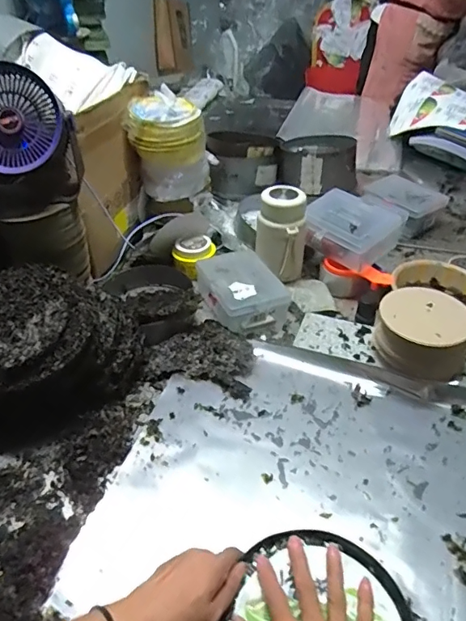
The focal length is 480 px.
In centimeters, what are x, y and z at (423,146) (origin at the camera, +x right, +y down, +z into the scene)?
(62.2, -53.5, 158.0)

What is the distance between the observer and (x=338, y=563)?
47.6cm

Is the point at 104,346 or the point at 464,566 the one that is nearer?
the point at 464,566

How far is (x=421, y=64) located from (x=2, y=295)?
1.99 metres

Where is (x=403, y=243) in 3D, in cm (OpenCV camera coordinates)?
(41.6, -16.3, 118.0)

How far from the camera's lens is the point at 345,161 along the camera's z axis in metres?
1.18

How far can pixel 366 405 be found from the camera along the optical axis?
0.78 m

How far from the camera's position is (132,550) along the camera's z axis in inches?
24.06

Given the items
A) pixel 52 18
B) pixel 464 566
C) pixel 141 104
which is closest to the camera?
pixel 464 566

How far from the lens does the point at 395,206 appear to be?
1171mm

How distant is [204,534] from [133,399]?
0.26 metres

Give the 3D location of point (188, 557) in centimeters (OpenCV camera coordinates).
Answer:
(-4.3, 23.4, 45.8)

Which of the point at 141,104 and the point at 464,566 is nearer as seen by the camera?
the point at 464,566

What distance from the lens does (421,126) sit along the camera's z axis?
5.387 feet

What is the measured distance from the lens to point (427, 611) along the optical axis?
0.54 m

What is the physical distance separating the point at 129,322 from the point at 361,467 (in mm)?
439

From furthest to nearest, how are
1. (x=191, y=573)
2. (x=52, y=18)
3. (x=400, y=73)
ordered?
(x=400, y=73)
(x=52, y=18)
(x=191, y=573)

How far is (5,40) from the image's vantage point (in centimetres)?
102.5

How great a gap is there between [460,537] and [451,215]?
0.91 metres

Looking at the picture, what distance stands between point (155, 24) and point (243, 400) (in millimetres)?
2245

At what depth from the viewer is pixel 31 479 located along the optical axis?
68.3 centimetres

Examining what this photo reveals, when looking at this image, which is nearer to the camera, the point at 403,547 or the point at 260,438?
the point at 403,547

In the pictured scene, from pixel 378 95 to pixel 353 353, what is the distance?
5.391 ft
